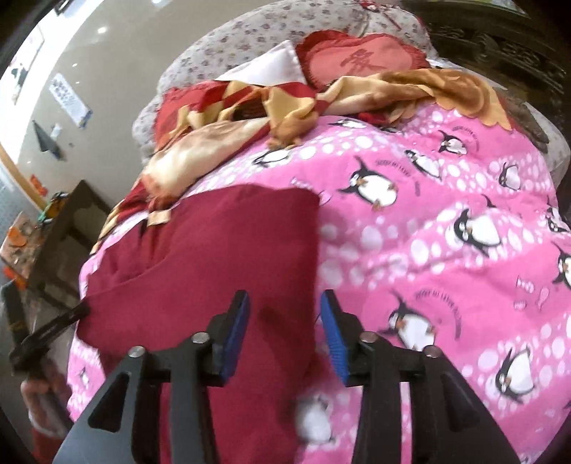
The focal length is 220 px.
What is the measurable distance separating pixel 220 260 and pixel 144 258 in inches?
7.07

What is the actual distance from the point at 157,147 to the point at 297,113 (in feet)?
1.74

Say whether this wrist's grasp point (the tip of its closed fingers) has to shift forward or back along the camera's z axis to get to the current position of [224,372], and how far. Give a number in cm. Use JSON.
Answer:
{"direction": "back", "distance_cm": 7.0}

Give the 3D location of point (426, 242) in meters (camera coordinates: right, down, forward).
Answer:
(0.118, 0.002, 0.157)

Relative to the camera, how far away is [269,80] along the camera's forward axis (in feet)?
1.76

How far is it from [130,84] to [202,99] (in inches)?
39.50

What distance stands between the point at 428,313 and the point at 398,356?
10.8cm

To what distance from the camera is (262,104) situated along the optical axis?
278mm

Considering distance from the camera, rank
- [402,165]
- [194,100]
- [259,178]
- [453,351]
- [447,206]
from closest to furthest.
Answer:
[453,351], [447,206], [402,165], [259,178], [194,100]

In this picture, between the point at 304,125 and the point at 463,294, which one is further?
the point at 304,125

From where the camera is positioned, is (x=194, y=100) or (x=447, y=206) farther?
(x=194, y=100)

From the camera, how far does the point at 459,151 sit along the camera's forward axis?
224mm

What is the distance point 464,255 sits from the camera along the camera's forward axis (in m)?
0.13

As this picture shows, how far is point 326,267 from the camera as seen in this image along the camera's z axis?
17.7 centimetres

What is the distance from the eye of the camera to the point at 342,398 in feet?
0.41

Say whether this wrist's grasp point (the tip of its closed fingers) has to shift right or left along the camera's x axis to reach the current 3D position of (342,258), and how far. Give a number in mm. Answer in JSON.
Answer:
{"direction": "right", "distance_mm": 47}

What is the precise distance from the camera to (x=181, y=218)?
0.24 m

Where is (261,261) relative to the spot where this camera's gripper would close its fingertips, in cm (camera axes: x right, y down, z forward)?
(-1.8, -2.2, 1.6)

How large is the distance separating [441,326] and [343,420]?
0.335 feet

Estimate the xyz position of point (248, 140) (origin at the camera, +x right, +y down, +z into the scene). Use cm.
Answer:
(-5.4, -14.3, 29.0)

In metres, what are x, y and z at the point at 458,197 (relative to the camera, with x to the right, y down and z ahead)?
(0.156, -0.038, 0.151)

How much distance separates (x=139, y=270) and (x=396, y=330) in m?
0.31

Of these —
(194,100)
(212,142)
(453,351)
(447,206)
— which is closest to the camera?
(453,351)

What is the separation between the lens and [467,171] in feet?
0.67

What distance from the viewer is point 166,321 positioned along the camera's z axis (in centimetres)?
15.4

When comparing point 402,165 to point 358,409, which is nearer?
point 358,409

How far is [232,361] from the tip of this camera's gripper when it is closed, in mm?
64
